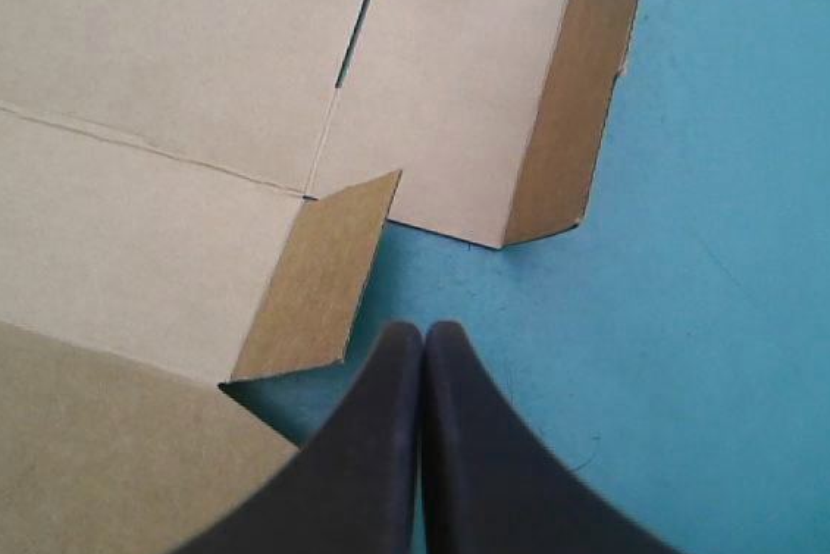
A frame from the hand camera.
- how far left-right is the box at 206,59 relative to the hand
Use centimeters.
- I'd say 11.2 cm left.
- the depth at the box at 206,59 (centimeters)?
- Maybe 38.7 cm.
